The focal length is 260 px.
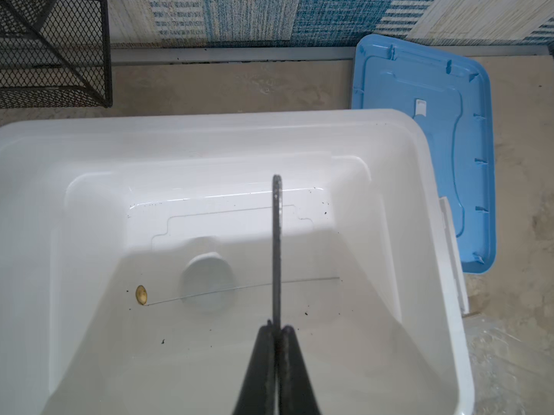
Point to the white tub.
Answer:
(185, 122)

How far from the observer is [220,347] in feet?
1.086

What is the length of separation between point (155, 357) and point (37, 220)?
0.205 meters

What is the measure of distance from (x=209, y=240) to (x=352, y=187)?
192mm

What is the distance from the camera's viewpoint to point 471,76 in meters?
0.431

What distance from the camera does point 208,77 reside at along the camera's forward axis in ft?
1.212

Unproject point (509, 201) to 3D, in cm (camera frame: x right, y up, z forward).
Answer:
(38.8, 1.1, 42.4)

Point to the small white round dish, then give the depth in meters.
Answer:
(207, 282), 0.318 meters

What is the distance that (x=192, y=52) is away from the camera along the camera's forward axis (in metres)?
0.387

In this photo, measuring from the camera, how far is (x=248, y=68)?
0.380 meters

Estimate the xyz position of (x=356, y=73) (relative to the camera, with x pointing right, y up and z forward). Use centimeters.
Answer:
(12.4, 19.7, 39.3)

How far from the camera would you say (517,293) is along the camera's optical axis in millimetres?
407

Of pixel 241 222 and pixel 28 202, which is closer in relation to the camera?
pixel 28 202

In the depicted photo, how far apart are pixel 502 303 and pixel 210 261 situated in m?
0.445

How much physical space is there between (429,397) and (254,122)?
241mm

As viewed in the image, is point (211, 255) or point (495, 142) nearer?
point (211, 255)

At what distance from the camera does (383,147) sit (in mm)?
236

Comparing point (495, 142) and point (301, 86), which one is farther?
point (495, 142)

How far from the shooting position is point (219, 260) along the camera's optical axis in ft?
1.056

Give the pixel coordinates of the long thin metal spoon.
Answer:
(277,264)
